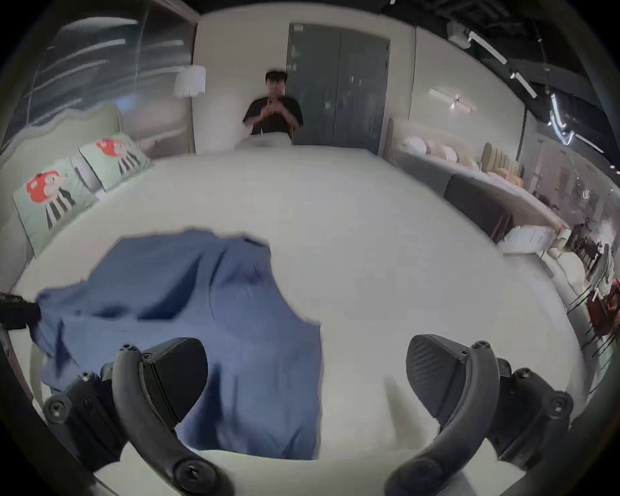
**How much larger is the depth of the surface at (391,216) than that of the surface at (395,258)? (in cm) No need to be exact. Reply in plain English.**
The surface at (391,216) is 11 cm farther back.

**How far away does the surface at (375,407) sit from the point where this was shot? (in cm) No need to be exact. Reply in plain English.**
About 12 cm.

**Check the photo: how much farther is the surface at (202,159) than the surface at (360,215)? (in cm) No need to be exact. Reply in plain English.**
47 cm more distance.

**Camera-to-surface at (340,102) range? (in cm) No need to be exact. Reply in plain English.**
215 cm, roughly.

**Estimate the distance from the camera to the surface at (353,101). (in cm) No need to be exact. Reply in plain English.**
Around 214 cm.

